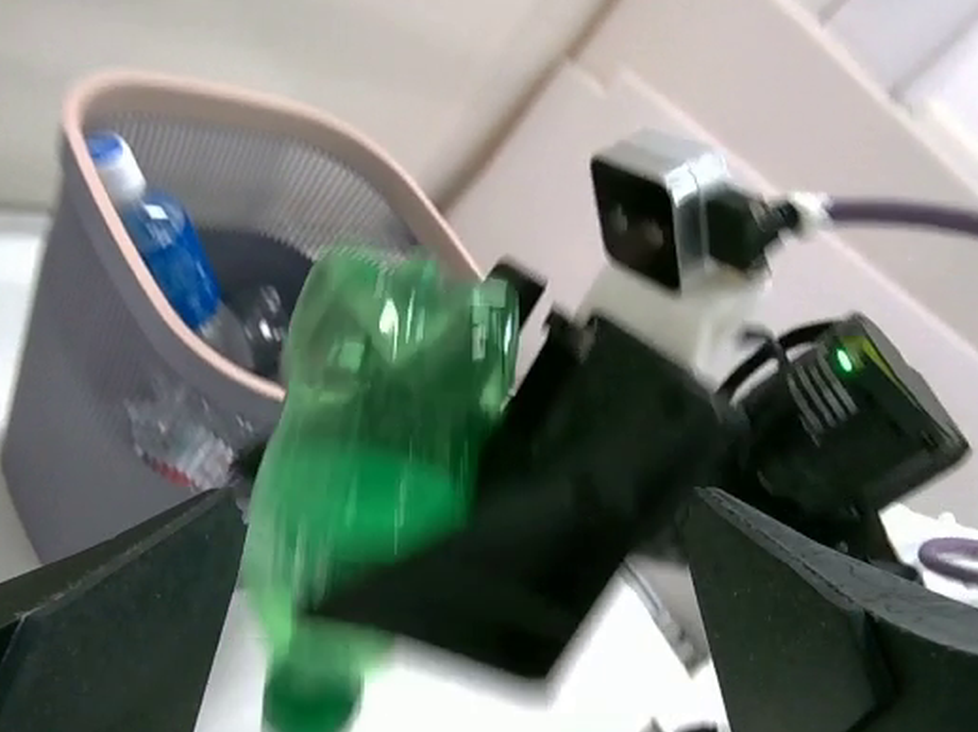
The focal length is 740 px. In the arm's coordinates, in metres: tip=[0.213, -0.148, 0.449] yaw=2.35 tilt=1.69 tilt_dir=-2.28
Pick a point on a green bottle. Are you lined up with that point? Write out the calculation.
Green bottle: at (399, 353)
Spot straight below the gripper: (338, 624)
Offset right in the image: about -0.012 m, ignoring height (the point only appears right of the landing spot because of the viewpoint)
Offset up in the image: about 0.054 m
Image right, in the arm's axes = (cos(yaw), sin(yaw)) = (cos(2.35), sin(2.35)) = (-0.703, 0.711)
Image up, in the arm's axes = (-sin(yaw), cos(yaw)) = (-0.711, -0.703)
Move = offset right * image right + offset up * image up = -0.012 * (-0.703, 0.711) + 0.054 * (-0.711, -0.703) = (-0.030, -0.046) m
Goal = tip + move = (0.213, -0.148) + (-0.030, -0.046) = (0.183, -0.194) m
Distance to move = sqrt((-0.030)^2 + (-0.046)^2) = 0.055 m
Lined up (within 0.02 m)? 0.055 >= 0.02, so no
